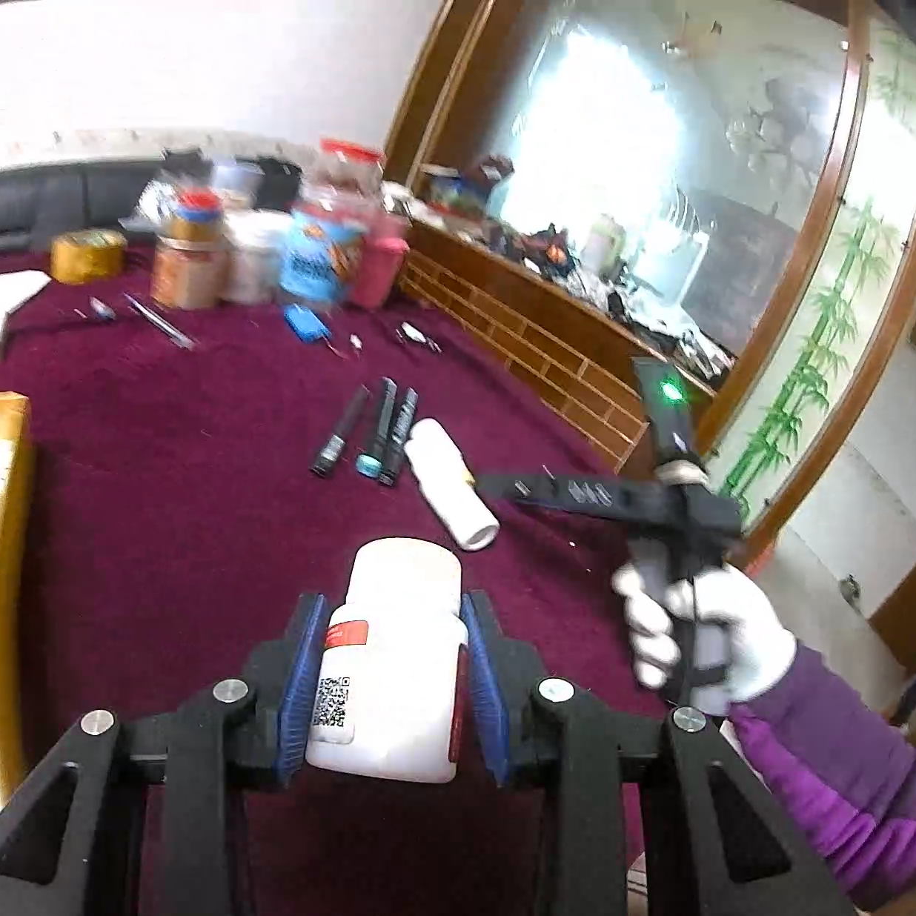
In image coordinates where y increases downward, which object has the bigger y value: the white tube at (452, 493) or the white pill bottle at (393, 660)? the white pill bottle
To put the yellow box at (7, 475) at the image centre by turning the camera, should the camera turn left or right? left
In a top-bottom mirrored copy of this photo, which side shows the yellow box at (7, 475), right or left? left
